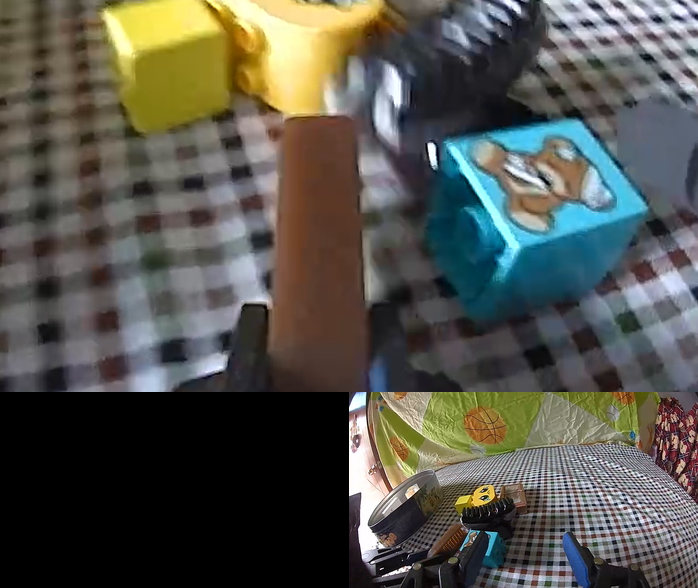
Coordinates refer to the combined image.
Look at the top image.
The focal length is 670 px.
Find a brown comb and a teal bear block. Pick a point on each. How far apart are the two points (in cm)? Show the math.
Brown comb: pixel (319, 372), depth ≈ 10.3 cm
Teal bear block: pixel (535, 217), depth ≈ 13.2 cm
Offset in the image plane ≈ 5.0 cm
Depth offset = 13.2 - 10.3 = 2.9 cm
Distance = √(offset in the image plane² + depth offset²) = √(5.0² + 2.9²) = 5.8 cm
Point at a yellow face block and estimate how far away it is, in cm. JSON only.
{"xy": [251, 32], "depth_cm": 18.3}
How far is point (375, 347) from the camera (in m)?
0.106
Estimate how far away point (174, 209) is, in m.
0.169
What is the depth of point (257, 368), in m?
0.101
